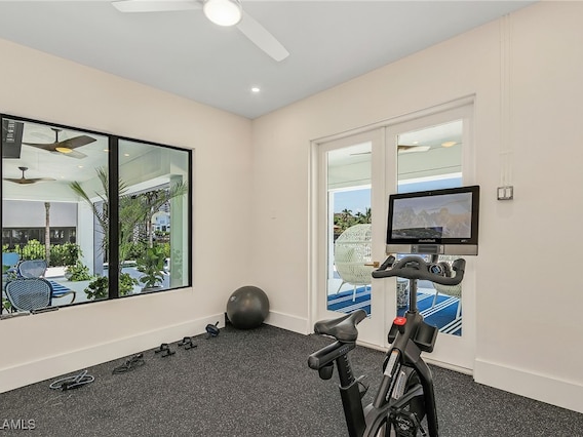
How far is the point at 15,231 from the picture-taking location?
2.75m

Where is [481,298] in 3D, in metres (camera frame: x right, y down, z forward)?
(1.55, 0.65, 2.59)

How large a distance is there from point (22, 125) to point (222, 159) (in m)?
2.05

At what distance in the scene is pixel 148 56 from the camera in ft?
9.72

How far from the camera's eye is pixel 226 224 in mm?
4310

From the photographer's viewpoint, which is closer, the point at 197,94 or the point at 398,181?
the point at 398,181

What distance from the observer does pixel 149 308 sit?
11.5ft

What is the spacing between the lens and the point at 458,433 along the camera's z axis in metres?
1.93

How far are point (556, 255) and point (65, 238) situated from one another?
13.5 feet

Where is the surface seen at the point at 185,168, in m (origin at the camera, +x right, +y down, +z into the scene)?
(-1.32, -0.62, 3.97)

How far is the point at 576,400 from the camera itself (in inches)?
84.3

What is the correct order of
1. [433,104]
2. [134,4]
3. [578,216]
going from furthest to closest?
[433,104]
[578,216]
[134,4]

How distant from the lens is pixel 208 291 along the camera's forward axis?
13.4 feet

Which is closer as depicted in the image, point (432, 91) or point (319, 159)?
point (432, 91)

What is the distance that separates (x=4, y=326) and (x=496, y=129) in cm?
427

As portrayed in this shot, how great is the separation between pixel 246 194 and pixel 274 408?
2.91 m

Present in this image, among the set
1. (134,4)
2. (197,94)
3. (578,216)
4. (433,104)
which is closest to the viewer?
(134,4)

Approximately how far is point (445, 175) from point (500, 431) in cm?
196

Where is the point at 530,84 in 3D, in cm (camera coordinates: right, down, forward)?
(178, -100, 237)

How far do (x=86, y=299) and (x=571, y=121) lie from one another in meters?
4.31

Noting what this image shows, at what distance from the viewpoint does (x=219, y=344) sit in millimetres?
3529

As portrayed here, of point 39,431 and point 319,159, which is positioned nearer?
point 39,431

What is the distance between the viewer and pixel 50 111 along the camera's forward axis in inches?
114
